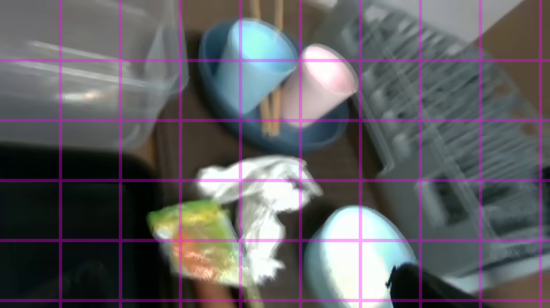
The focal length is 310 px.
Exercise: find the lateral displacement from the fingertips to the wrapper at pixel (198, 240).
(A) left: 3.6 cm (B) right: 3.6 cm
A
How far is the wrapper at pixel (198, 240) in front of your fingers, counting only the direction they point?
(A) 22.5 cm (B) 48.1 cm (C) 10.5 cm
C
